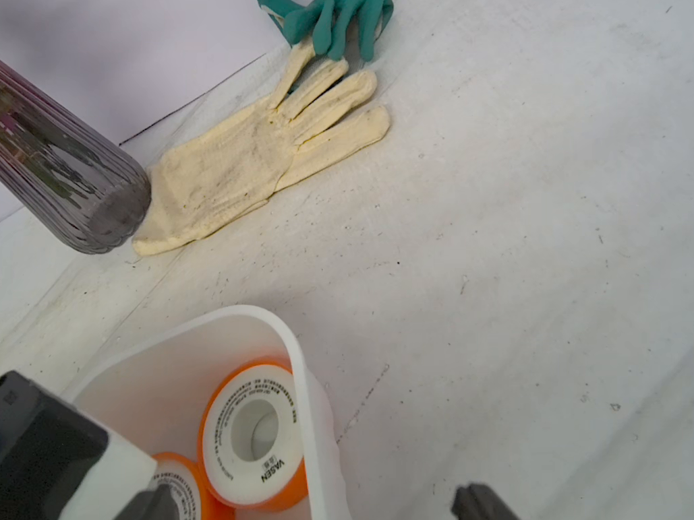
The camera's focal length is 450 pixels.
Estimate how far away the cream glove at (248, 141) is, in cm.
41.4
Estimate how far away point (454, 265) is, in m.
0.28
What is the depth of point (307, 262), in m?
0.33
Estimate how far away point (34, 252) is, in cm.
52.0
